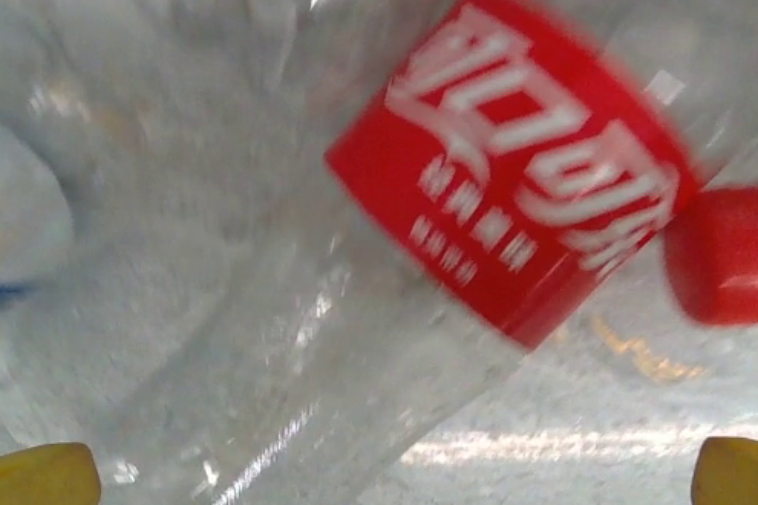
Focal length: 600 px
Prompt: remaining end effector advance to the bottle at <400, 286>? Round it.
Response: About 8 cm.

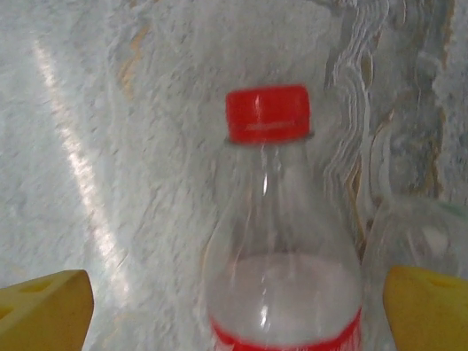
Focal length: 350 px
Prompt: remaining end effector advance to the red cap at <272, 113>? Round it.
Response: About 4 cm.

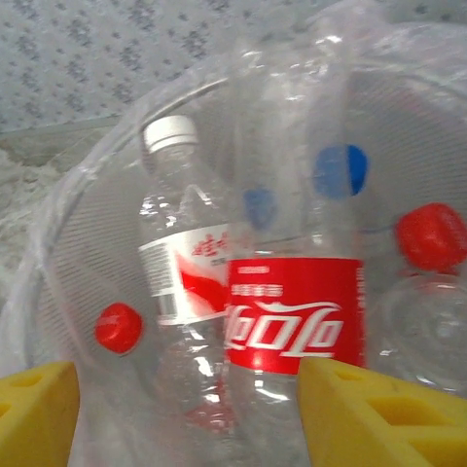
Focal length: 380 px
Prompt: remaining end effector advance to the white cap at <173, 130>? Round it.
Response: About 16 cm.

